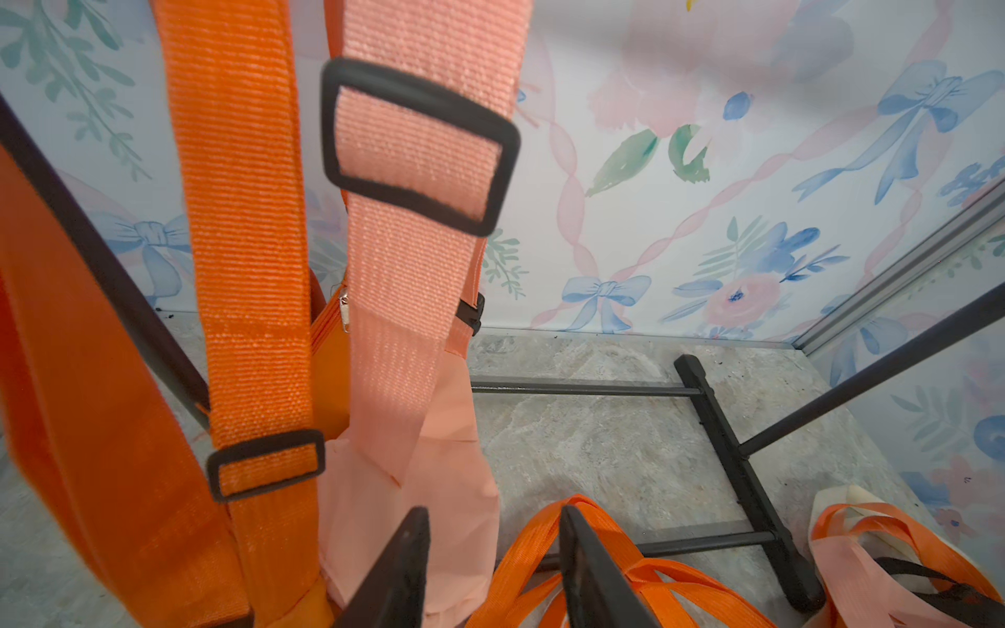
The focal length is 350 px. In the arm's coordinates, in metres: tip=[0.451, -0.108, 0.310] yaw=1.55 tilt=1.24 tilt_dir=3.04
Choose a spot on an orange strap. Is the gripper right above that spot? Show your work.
Orange strap: at (507, 607)
Spot straight below the gripper: (438, 596)
Offset right in the picture ≈ 0.073 m
Offset up in the picture ≈ 0.012 m (measured parallel to the ground, though from here the point appears below the landing spot)
Picture right, in the arm's axes = (cos(yaw), sin(yaw)) = (cos(1.55), sin(1.55)) = (0.021, 1.000)
Picture up, in the arm's axes = (-sin(yaw), cos(yaw)) = (-1.000, 0.021)
Move = offset right × picture right + offset up × picture up = 0.073 × (0.021, 1.000) + 0.012 × (-1.000, 0.021) = (-0.010, 0.073) m
New position = tip + move = (0.451, -0.108) + (-0.010, 0.073) = (0.441, -0.035) m
Length of the move = √((-0.010)² + 0.073²) = 0.074 m
Lined up (within 0.02 m)? 0.074 ≥ 0.02, so no
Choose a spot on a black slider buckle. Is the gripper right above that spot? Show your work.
Black slider buckle: at (392, 86)
Spot straight below the gripper: (438, 596)
Offset right in the picture ≈ -0.039 m
Offset up in the picture ≈ 0.051 m
Picture right, in the arm's axes = (cos(yaw), sin(yaw)) = (cos(1.55), sin(1.55)) = (0.021, 1.000)
Picture up, in the arm's axes = (-sin(yaw), cos(yaw)) = (-1.000, 0.021)
Move = offset right × picture right + offset up × picture up = -0.039 × (0.021, 1.000) + 0.051 × (-1.000, 0.021) = (-0.052, -0.038) m
New position = tip + move = (0.451, -0.108) + (-0.052, -0.038) = (0.399, -0.146) m
Length of the move = √((-0.052)² + (-0.038)²) = 0.064 m
Lined up (within 0.02 m)? 0.064 ≥ 0.02, so no
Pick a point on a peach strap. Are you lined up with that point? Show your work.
Peach strap: at (455, 42)
Spot straight below the gripper: (438, 596)
Offset right in the picture ≈ -0.028 m (measured parallel to the ground, though from here the point appears right of the landing spot)
Offset up in the picture ≈ 0.054 m
Picture right, in the arm's axes = (cos(yaw), sin(yaw)) = (cos(1.55), sin(1.55)) = (0.021, 1.000)
Picture up, in the arm's axes = (-sin(yaw), cos(yaw)) = (-1.000, 0.021)
Move = offset right × picture right + offset up × picture up = -0.028 × (0.021, 1.000) + 0.054 × (-1.000, 0.021) = (-0.055, -0.027) m
New position = tip + move = (0.451, -0.108) + (-0.055, -0.027) = (0.396, -0.135) m
Length of the move = √((-0.055)² + (-0.027)²) = 0.061 m
Lined up (within 0.02 m)? 0.061 ≥ 0.02, so no
